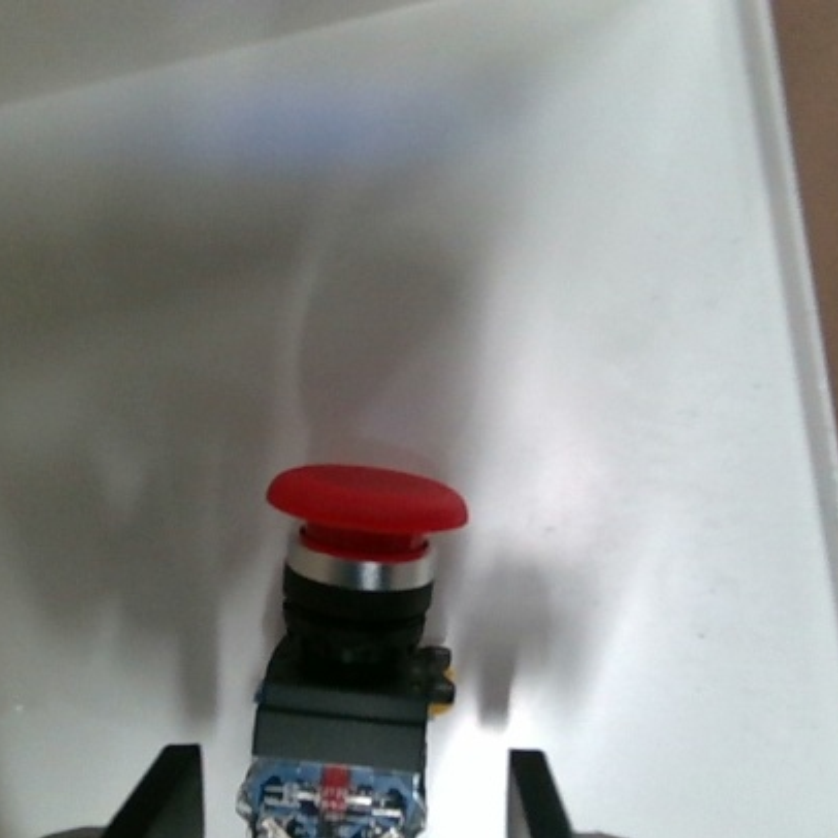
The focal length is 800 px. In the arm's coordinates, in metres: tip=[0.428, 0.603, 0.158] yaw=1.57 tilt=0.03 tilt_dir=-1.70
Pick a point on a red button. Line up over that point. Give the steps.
Red button: at (351, 599)
Spot straight below the gripper: (359, 789)
Gap right in the picture ≈ 0.000 m
Gap up in the picture ≈ 0.041 m
Picture right, in the arm's axes = (cos(yaw), sin(yaw)) = (cos(1.57), sin(1.57)) = (0.001, 1.000)
Picture up, in the arm's axes = (-sin(yaw), cos(yaw)) = (-1.000, 0.001)
Move = gap right × picture right + gap up × picture up = 0.000 × (0.001, 1.000) + 0.041 × (-1.000, 0.001) = (-0.041, 0.000) m
Target = tip + move = (0.428, 0.603) + (-0.041, 0.000) = (0.387, 0.603) m
Distance to move = √((-0.041)² + 0.000²) = 0.041 m
Lined up already (within 0.02 m)? 0.041 ≥ 0.02, so no
